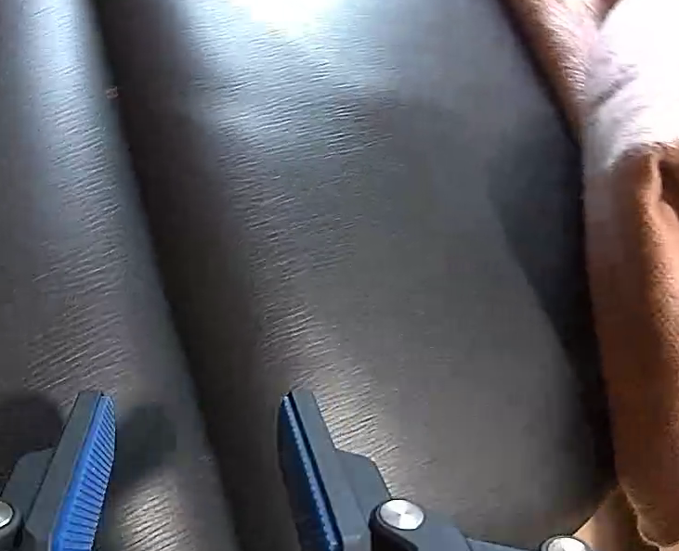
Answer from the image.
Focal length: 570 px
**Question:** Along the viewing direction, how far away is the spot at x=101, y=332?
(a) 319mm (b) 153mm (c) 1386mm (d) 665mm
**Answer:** b

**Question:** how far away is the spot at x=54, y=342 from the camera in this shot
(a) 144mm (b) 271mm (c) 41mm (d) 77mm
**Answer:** a

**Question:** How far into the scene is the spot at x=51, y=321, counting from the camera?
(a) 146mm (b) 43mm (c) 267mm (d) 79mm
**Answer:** a

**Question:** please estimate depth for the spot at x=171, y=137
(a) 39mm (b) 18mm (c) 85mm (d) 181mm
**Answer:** d

